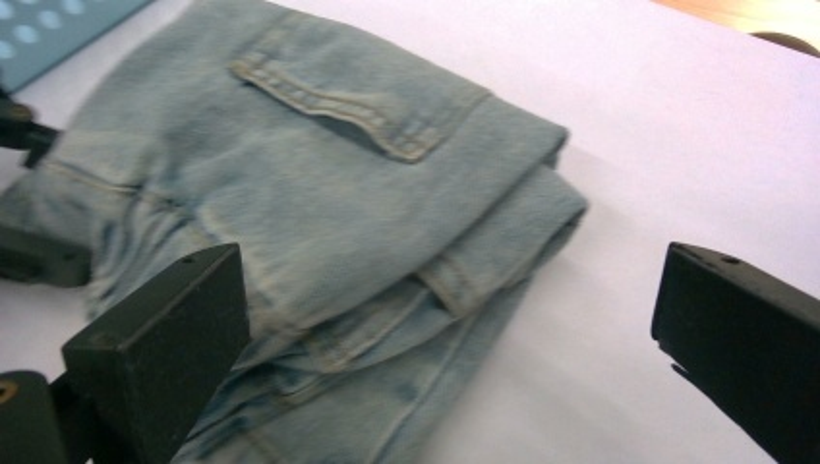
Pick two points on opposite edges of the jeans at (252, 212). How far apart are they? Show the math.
Real size ≈ 16.8 cm
Edge pixels: (91, 99), (474, 368)
Size in pixels = √((474 - 91)² + (368 - 99)²) = 468 px
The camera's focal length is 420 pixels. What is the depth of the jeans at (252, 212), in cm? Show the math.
Distance = focal length · real size / size in pixels = 420 · 16.8 / 468 = 15.1 cm
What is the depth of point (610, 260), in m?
0.168
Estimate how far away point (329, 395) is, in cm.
13.7
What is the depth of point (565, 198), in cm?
13.4
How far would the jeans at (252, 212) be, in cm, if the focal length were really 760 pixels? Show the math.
Distance = focal length · real size / size in pixels = 760 · 16.8 / 468 = 27.3 cm
